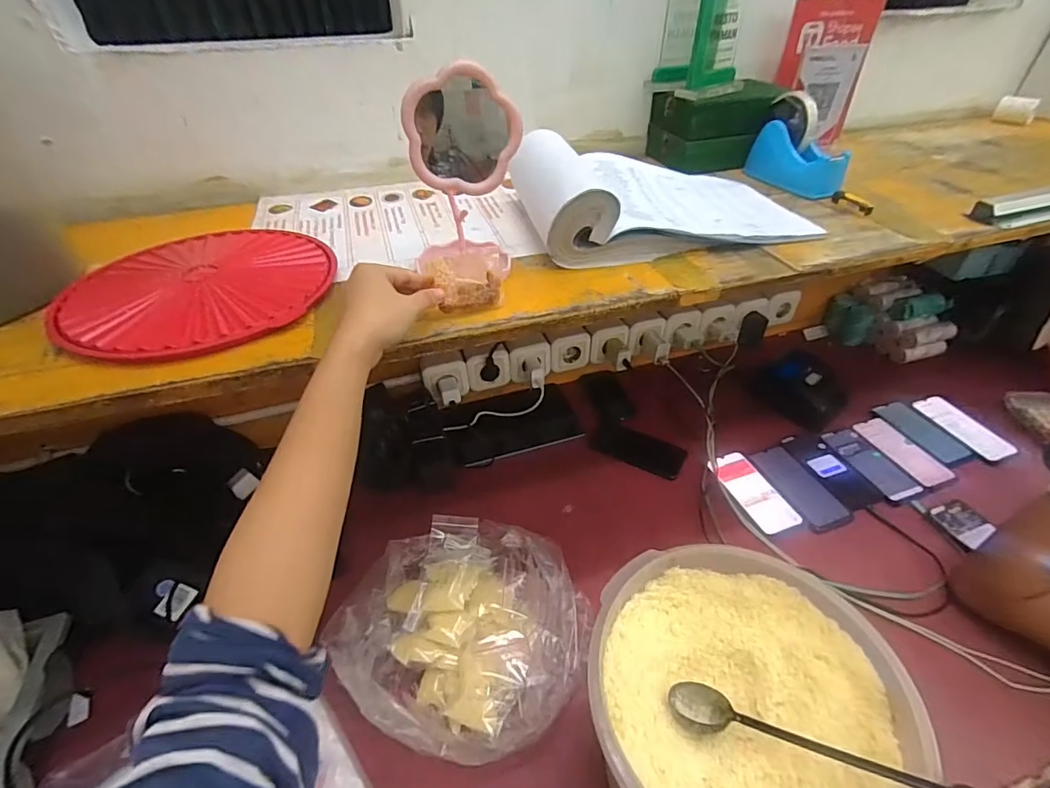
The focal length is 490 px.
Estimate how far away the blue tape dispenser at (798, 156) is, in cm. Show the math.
Edges: (757, 133), (846, 175)
Real span parallel to the image plane ≈ 13.8 cm
Apparent span = √((846 − 757)² + (175 − 133)²) = 98 px
Distance = focal length × real span ÷ apparent span = 490 × 13.8 ÷ 98 = 69.0 cm
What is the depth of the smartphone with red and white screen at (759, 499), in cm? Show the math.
Edges: (720, 457), (788, 530)
Real span parallel to the image plane ≈ 16.7 cm
Apparent span = √((788 − 720)² + (530 − 457)²) = 100 px
Distance = focal length × real span ÷ apparent span = 490 × 16.7 ÷ 100 = 81.8 cm
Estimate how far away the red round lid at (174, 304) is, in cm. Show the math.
Edges: (47, 333), (337, 261)
Real span parallel to the image plane ≈ 29.7 cm
Apparent span = √((337 − 47)² + (333 − 261)²) = 299 px
Distance = focal length × real span ÷ apparent span = 490 × 29.7 ÷ 299 = 48.7 cm
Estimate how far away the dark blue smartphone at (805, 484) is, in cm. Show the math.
Edges: (759, 452), (837, 526)
Real span parallel to the image plane ≈ 18.2 cm
Apparent span = √((837 − 759)² + (526 − 452)²) = 108 px
Distance = focal length × real span ÷ apparent span = 490 × 18.2 ÷ 108 = 82.6 cm
